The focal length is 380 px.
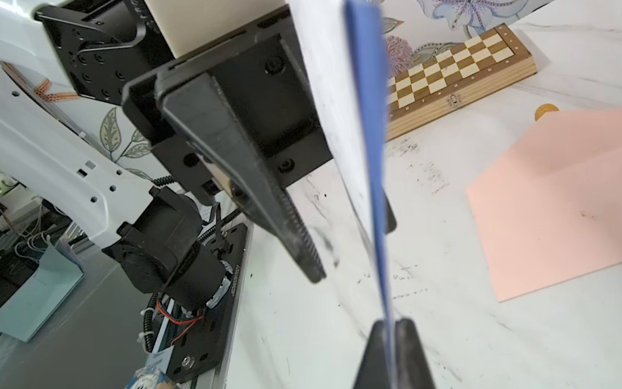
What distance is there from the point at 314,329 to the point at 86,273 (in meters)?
0.58

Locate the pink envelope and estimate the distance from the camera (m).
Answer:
(620, 201), 0.294 m

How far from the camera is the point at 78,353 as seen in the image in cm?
66.1

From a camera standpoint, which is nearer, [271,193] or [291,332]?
[271,193]

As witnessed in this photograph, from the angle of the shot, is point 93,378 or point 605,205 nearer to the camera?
point 605,205

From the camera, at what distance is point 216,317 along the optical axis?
1.695 feet

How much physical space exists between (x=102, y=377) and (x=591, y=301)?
576mm

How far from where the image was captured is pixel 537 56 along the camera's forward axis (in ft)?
1.57

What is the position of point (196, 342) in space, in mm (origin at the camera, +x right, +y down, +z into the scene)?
(-122, 152, 506)

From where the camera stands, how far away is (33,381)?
0.68 m

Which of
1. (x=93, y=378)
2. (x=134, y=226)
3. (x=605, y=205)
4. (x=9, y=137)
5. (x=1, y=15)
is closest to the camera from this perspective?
(x=1, y=15)

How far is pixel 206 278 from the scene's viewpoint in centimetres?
51.7

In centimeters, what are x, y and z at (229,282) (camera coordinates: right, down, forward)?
(-9.6, 10.0, 54.4)

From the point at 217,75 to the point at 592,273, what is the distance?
307 millimetres

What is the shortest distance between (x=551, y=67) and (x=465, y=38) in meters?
0.24

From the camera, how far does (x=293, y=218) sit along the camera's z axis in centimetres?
14.0

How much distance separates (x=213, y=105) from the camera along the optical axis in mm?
139

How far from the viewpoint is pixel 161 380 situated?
1.402ft
